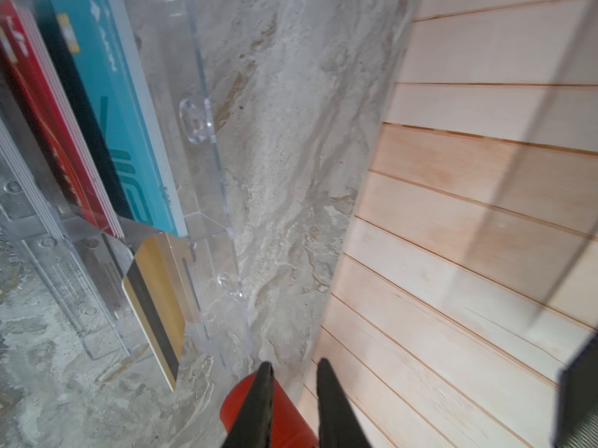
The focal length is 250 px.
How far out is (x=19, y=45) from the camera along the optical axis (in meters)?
0.090

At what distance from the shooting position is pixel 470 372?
12.26 inches

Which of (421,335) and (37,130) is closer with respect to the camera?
(37,130)

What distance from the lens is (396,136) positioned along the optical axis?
1.201 ft

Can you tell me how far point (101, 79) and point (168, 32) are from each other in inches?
3.94

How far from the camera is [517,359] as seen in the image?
27.9cm

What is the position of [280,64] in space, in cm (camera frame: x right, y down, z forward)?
(-1.7, -13.2, 22.6)

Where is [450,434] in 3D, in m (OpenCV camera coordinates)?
(0.201, 0.261, 0.328)

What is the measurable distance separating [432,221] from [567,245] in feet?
0.406

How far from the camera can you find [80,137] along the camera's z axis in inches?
3.96

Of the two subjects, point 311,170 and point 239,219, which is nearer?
point 239,219

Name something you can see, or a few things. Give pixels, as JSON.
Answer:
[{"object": "gold card", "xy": [154, 306]}]

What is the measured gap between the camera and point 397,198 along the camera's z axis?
0.368m

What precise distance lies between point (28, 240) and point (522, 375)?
460mm

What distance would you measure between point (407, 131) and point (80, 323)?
410 mm

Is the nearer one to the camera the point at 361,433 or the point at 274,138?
the point at 361,433

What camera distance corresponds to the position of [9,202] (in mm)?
146

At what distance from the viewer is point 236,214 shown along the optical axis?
250 mm
